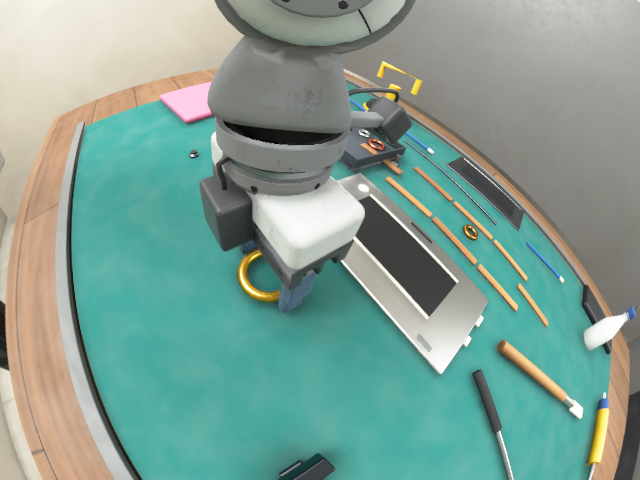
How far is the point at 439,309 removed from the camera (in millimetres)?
247

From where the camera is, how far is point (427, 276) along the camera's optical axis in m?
0.271

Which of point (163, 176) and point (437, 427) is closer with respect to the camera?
point (437, 427)

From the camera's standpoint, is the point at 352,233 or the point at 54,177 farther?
the point at 54,177

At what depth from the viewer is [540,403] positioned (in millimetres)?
186

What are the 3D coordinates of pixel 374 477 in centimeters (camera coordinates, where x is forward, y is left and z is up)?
(13.6, -4.6, -20.0)

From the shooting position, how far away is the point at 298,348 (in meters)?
0.201

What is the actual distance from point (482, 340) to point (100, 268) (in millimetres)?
447

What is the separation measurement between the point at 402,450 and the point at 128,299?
29.1cm

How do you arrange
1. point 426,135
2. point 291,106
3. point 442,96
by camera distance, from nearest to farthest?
1. point 291,106
2. point 426,135
3. point 442,96

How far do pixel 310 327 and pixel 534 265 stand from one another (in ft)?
1.481

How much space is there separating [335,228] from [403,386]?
0.176 meters

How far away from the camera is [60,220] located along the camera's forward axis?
0.645 ft

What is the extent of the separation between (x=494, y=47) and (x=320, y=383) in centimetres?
91.9

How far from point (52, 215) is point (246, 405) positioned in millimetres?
388

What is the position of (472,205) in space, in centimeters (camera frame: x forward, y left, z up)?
(41.1, -29.4, 6.7)

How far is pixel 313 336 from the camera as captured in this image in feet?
0.691

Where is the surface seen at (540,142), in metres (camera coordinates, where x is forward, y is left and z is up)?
(0.484, -0.654, 0.289)

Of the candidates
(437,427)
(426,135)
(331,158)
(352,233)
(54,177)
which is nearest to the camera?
(331,158)

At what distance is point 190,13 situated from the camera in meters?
0.874

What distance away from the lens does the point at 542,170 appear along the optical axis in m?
0.513

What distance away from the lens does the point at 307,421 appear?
16.2 centimetres
